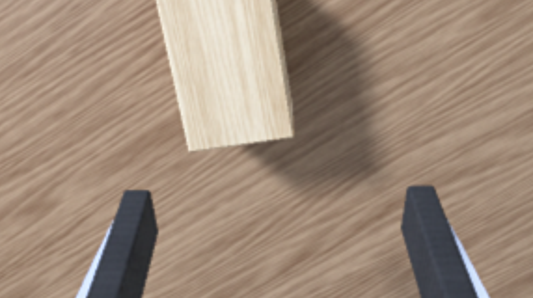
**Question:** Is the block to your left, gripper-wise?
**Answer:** Yes.

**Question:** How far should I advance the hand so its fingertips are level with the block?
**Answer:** Approx. 6.4 cm.

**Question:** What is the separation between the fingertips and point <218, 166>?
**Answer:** Approx. 11.1 cm.

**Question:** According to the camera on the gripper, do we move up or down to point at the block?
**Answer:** Up.

